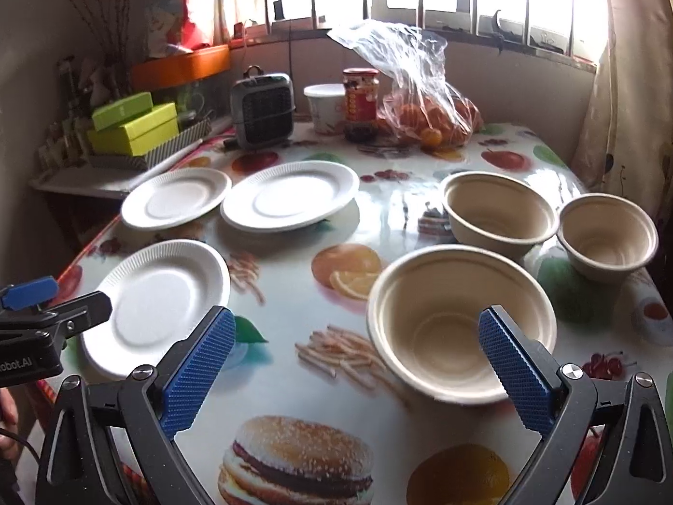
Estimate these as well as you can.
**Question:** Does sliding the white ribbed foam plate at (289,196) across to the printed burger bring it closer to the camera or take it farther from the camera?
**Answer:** closer

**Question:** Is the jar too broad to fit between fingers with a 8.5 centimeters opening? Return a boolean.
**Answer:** false

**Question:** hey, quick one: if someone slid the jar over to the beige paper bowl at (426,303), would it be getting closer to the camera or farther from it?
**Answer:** closer

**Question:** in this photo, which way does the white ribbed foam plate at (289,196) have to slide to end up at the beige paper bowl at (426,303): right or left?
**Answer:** right

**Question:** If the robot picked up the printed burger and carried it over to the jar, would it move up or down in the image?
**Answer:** up

